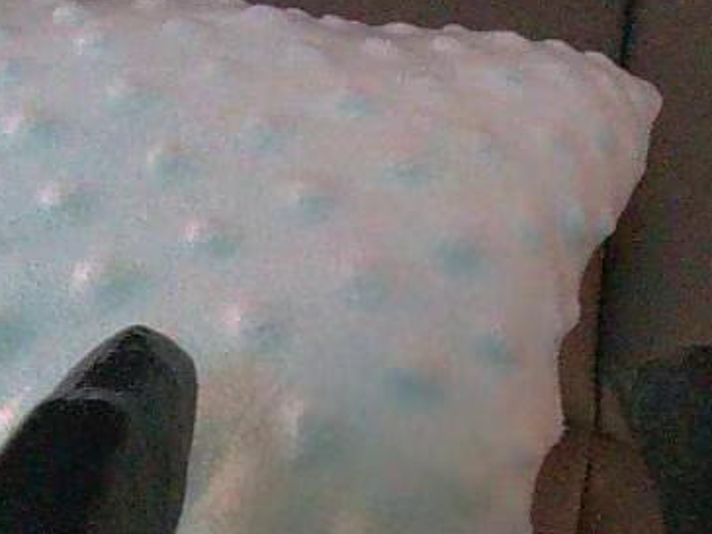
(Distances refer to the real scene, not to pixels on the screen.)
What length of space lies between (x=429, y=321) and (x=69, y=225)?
6.6 centimetres

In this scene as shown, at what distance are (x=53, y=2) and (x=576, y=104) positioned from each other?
0.463 feet

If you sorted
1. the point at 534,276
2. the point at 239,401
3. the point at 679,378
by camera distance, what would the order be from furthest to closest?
the point at 534,276 > the point at 239,401 > the point at 679,378

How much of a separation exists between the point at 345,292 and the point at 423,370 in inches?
0.74

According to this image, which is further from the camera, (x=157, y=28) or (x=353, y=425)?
(x=157, y=28)

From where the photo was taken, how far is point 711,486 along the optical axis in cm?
8.2

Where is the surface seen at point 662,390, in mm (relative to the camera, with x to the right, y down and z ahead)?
(39, 16, 101)

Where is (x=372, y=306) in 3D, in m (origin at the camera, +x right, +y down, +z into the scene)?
(0.003, 0.007, 0.134)

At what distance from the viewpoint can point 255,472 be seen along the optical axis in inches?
4.66

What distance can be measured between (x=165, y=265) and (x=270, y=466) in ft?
0.135

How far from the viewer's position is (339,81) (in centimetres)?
19.0

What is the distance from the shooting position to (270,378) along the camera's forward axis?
0.126 m

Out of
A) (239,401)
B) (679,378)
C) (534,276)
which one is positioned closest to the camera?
(679,378)

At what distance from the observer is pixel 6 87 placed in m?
0.173

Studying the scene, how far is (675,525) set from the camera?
0.093 m

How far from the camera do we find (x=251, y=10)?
0.220 meters

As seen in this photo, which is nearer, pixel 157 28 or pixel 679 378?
pixel 679 378

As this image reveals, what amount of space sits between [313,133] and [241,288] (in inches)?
1.85

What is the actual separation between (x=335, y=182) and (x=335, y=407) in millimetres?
50

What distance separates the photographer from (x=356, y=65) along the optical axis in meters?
0.203

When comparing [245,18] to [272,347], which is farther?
[245,18]

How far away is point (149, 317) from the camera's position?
0.131m

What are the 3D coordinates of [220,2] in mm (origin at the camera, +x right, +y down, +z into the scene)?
(-37, -72, 222)
